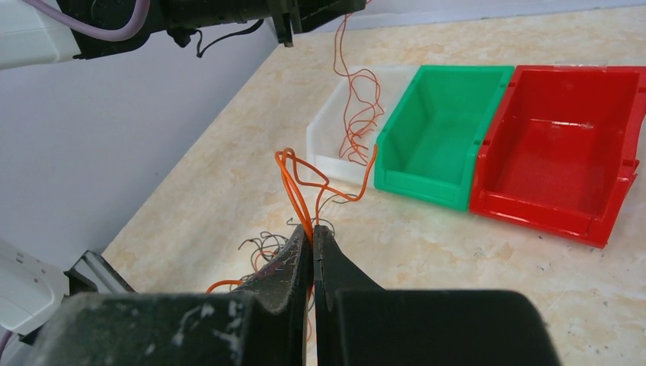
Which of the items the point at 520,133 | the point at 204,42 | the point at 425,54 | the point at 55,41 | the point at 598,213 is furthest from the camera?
the point at 204,42

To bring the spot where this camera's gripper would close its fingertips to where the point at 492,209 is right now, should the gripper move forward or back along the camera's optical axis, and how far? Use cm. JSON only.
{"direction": "forward", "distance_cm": 19.6}

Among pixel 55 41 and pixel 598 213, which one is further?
pixel 598 213

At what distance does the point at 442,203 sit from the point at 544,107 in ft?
0.584

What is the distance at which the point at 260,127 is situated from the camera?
69.3 centimetres

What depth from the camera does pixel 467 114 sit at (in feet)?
1.548

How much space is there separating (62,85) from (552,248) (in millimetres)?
805

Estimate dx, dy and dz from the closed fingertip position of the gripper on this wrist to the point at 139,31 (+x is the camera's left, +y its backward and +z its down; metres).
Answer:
(0.160, -0.141, -0.157)

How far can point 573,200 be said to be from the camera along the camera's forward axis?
347mm

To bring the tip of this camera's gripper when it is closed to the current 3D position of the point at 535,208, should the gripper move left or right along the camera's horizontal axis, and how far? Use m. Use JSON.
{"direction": "right", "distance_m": 0.209}

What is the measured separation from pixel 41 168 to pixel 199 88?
35.8 cm

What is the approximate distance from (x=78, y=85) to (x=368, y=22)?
0.616m

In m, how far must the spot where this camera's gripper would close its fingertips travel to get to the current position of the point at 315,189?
0.371

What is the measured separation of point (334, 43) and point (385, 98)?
324mm

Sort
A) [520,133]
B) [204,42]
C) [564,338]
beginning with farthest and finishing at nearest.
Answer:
[204,42]
[520,133]
[564,338]

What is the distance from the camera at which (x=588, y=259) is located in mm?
312

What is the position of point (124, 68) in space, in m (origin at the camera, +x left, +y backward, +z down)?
(0.408, -0.669, -0.240)

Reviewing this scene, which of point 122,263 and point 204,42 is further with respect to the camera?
point 204,42

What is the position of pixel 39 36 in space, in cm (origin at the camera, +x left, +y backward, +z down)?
(22.5, -25.9, -11.8)

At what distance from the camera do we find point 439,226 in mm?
397

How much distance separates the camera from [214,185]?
0.641 meters

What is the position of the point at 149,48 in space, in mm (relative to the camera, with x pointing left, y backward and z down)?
(370, -695, -291)

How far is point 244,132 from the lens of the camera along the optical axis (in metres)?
0.708

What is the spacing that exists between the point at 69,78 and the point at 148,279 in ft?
1.321

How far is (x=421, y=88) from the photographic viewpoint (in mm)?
455

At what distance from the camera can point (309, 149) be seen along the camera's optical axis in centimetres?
49.4
